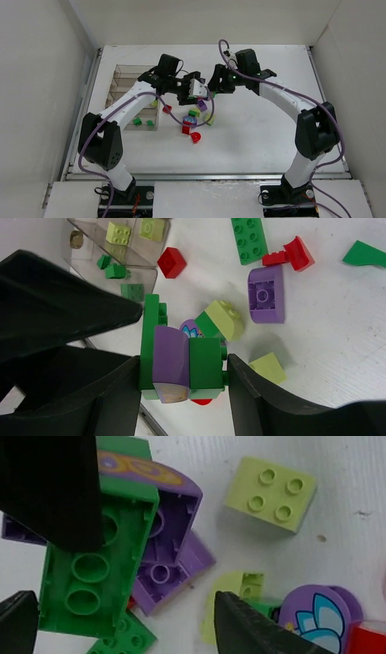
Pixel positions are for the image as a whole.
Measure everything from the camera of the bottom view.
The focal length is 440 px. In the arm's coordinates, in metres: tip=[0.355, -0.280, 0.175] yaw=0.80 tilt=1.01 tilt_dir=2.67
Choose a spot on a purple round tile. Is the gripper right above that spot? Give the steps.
Purple round tile: pixel (320, 619)
Where the gripper would land: (122, 601)
Gap right in the image ≈ 0.056 m
Gap up in the image ≈ -0.015 m
Image right, in the arm's axes = (cos(yaw), sin(yaw)) = (cos(0.80), sin(0.80)) = (0.697, 0.717)
Image up, in the arm's axes = (-sin(yaw), cos(yaw)) = (-0.717, 0.697)
Move = gap right * image right + gap up * image up = 0.056 * (0.697, 0.717) + (-0.015) * (-0.717, 0.697) = (0.050, 0.030) m
New position = tip + move = (0.355, -0.280) + (0.050, 0.030) = (0.405, -0.250) m
Distance to move = sqrt(0.050^2 + 0.030^2) = 0.058 m
Lined up (within 0.02 m)? 0.058 >= 0.02, so no
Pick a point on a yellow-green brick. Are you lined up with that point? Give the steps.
Yellow-green brick: pixel (271, 492)
Where the gripper would land: (122, 601)
Gap right in the image ≈ 0.033 m
Gap up in the image ≈ 0.055 m
Image right, in the arm's axes = (cos(yaw), sin(yaw)) = (cos(0.80), sin(0.80)) = (0.697, 0.717)
Image up, in the arm's axes = (-sin(yaw), cos(yaw)) = (-0.717, 0.697)
Move = gap right * image right + gap up * image up = 0.033 * (0.697, 0.717) + 0.055 * (-0.717, 0.697) = (-0.016, 0.062) m
New position = tip + move = (0.355, -0.280) + (-0.016, 0.062) = (0.339, -0.218) m
Distance to move = sqrt((-0.016)^2 + 0.062^2) = 0.064 m
Lined up (within 0.02 m)? 0.064 >= 0.02, so no
